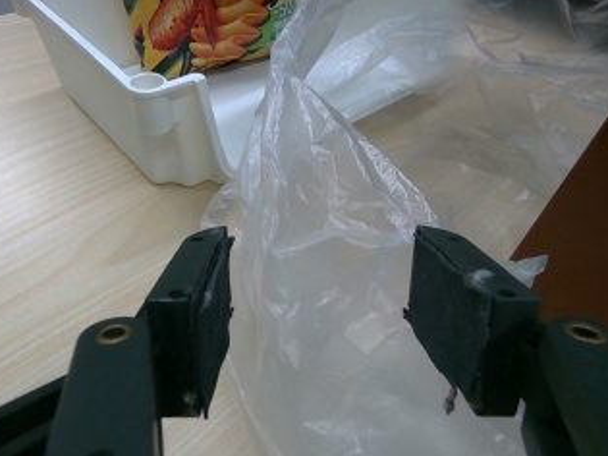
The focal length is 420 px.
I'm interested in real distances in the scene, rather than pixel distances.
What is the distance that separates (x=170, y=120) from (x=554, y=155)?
236 mm

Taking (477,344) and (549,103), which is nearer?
(477,344)

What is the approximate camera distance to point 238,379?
0.18 m

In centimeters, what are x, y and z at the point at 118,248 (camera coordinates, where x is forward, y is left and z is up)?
(22.6, 10.2, -1.1)

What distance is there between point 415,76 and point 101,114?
0.22m

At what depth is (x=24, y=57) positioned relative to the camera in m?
0.35

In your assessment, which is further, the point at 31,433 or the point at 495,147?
the point at 495,147

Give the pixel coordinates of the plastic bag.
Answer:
[332,219]

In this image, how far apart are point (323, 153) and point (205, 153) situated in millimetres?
122

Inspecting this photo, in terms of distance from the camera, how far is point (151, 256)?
0.23 meters

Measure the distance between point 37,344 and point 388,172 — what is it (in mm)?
174

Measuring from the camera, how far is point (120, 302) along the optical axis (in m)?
0.20

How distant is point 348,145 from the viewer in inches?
5.04

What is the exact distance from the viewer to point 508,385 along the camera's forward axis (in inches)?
3.00

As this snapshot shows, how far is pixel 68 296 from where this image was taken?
0.20 metres

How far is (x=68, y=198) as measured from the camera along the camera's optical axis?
247mm

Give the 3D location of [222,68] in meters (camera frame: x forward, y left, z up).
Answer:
(0.365, 0.072, 0.140)

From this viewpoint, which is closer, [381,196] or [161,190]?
[381,196]

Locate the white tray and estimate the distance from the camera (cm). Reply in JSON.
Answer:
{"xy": [159, 113], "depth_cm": 20.0}
